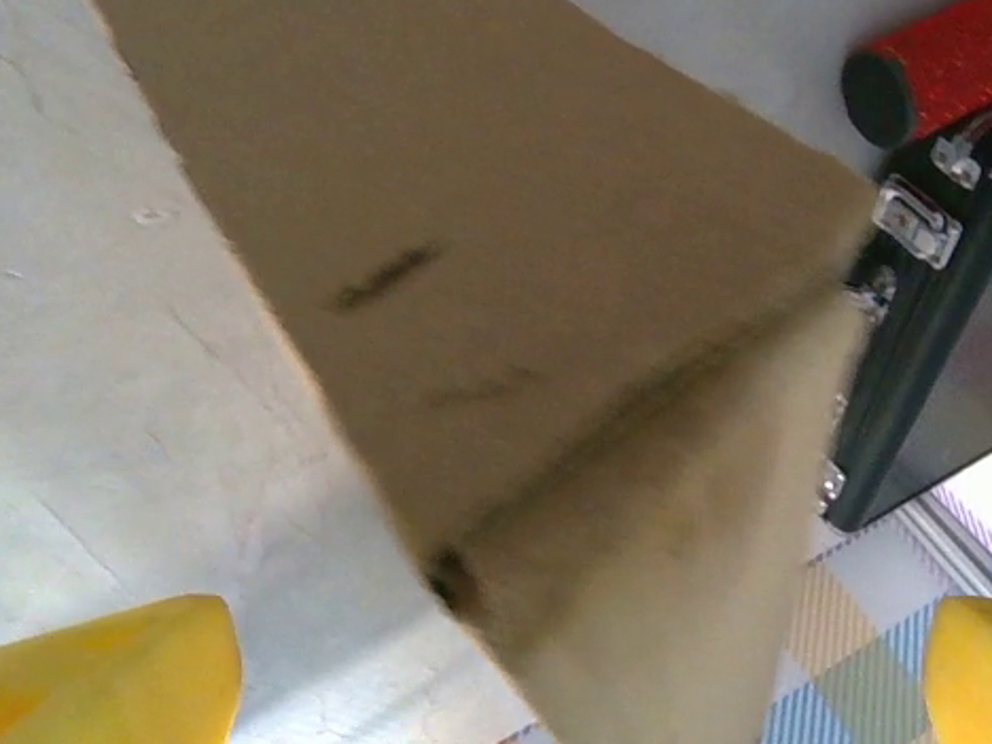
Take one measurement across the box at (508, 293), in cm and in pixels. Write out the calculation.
Actual size ~ 5.6 cm
Edge pixels: (324, 399), (785, 134)
Apparent size = sqrt((785 - 324)**2 + (399 - 134)**2) = 532 px
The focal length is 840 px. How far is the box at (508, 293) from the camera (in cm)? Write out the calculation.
Depth = focal length * actual size / apparent size = 840 * 5.6 / 532 = 8.8 cm
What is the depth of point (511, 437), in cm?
7.8
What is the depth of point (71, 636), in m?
0.080
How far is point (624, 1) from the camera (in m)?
0.241
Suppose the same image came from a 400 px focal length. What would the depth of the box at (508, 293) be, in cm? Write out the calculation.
Depth = focal length * actual size / apparent size = 400 * 5.6 / 532 = 4.2 cm
